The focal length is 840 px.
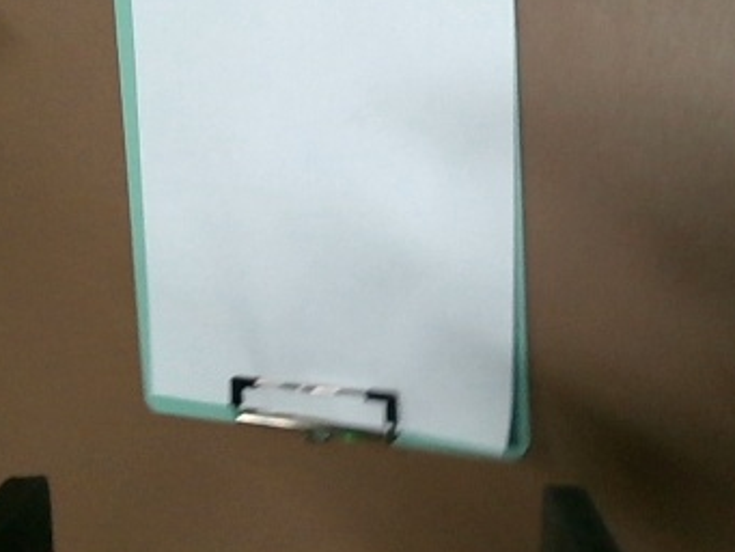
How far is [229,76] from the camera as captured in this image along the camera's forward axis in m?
0.420

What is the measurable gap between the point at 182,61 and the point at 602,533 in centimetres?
36.0

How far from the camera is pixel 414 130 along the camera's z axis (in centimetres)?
38.4

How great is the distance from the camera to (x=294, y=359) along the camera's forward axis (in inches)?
17.10

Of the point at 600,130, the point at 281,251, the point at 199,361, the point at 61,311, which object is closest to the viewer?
the point at 600,130

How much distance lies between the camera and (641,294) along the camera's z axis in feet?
1.176

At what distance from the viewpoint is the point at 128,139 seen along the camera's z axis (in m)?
0.456

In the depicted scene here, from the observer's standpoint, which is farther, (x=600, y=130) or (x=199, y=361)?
(x=199, y=361)

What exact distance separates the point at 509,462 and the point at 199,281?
18.6 cm

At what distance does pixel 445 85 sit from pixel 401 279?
0.094 metres

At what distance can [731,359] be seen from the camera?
13.72 inches

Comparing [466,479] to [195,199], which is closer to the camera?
[466,479]

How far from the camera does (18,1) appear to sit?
0.472m

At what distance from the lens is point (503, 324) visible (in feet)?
1.255

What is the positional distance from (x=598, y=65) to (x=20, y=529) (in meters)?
0.289

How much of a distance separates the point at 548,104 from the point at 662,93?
4.7cm

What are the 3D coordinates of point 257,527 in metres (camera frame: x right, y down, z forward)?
(-0.060, 0.137, 0.470)

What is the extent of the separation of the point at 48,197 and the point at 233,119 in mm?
142

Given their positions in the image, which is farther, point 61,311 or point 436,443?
point 61,311

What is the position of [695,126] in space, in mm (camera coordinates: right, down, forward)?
(133, -61, 335)

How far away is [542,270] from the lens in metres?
0.374

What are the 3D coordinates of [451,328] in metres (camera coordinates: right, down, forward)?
(0.039, 0.024, 0.395)

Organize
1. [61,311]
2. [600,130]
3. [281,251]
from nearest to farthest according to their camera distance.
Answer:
1. [600,130]
2. [281,251]
3. [61,311]
